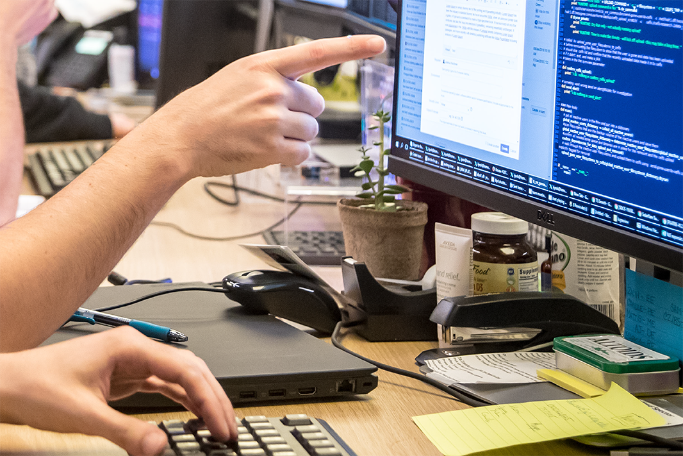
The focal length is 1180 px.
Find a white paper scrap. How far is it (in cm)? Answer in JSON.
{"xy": [492, 367], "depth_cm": 103.4}
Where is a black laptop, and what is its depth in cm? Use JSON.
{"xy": [236, 348], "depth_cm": 102.8}
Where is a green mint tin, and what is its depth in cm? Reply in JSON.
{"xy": [617, 363], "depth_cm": 95.7}
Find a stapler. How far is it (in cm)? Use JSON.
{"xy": [516, 320], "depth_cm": 105.4}
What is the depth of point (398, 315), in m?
1.144
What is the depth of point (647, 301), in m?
1.023
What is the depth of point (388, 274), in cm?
126.0
